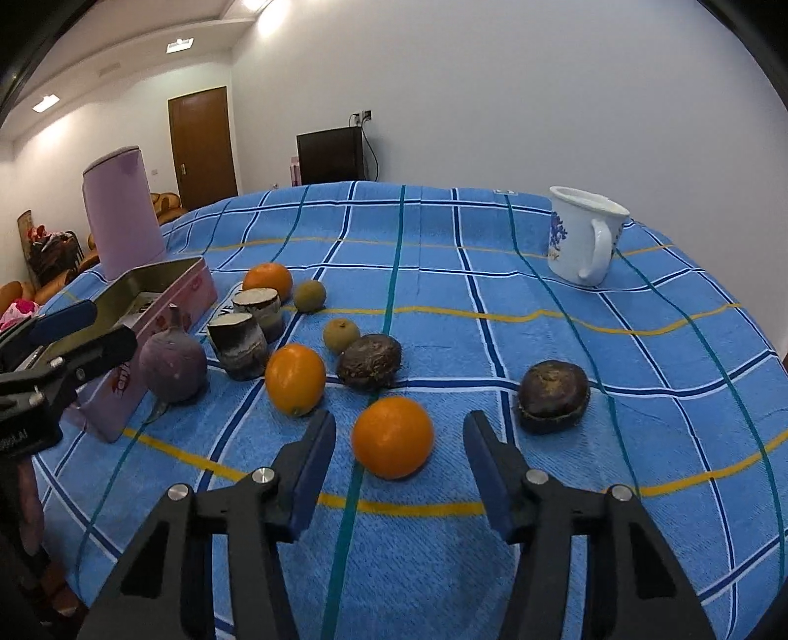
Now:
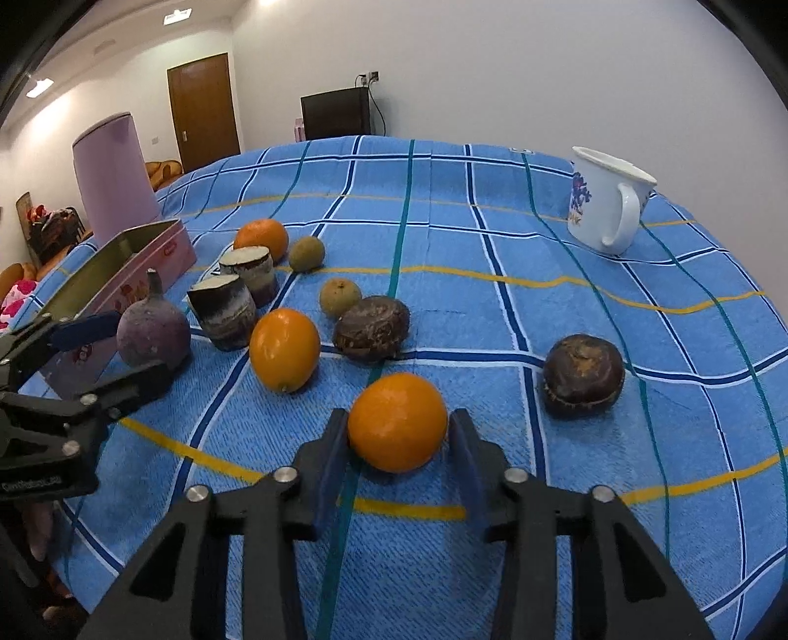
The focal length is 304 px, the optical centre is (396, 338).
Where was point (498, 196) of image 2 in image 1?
[483, 237]
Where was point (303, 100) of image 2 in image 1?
[299, 138]
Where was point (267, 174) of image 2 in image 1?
[269, 217]
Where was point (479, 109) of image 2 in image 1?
[468, 147]
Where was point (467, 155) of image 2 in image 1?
[453, 200]
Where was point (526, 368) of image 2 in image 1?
[503, 392]
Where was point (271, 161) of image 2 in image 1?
[272, 204]
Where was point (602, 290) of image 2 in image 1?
[576, 320]
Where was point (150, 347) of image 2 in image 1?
[173, 374]
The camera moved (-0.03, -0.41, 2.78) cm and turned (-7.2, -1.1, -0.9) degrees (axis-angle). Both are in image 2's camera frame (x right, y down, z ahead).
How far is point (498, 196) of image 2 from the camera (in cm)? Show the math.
In image 1: (483, 237)
Lens distortion: too large to triangulate
Depth by eye: about 32.8 cm
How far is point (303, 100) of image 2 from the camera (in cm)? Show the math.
In image 1: (299, 138)
Lens distortion: too large to triangulate
Depth by eye: about 165.1 cm
